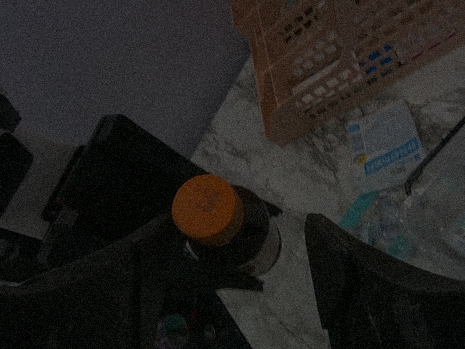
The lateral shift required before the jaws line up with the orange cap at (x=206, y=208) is 1.2 cm left.
